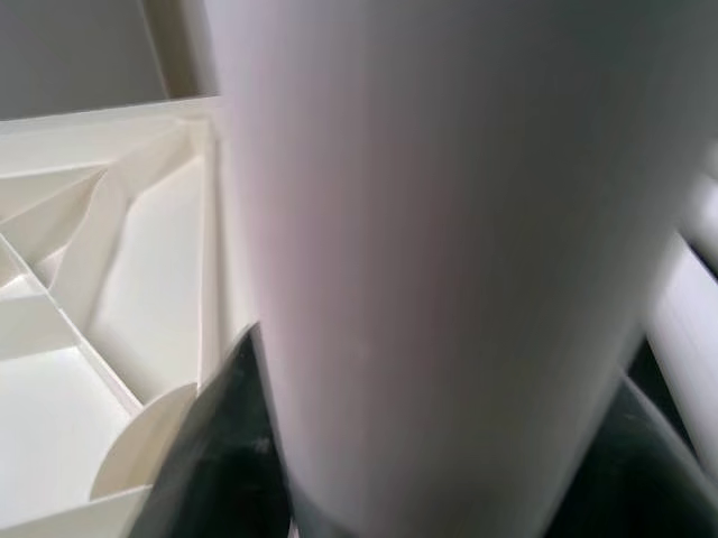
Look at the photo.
From the viewpoint of this shot, is the spot at 380,364 under 3.9 in away? Write 1 for yes and 0 for no.
1

From the camera, how far is the spot at 387,144? [inches]
1.8 in

What's the depth of the spot at 567,341 in this frame? [inches]
2.3 in

Give the depth of the spot at 477,233 relative to the camera. [inches]
1.8 in

How much distance separates the camera from the spot at 241,409? [inches]
2.5 in

